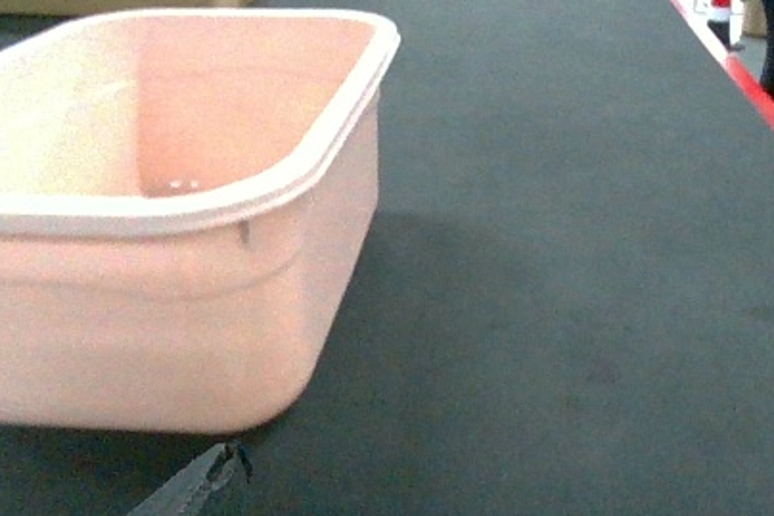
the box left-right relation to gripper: left
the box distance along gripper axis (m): 0.200
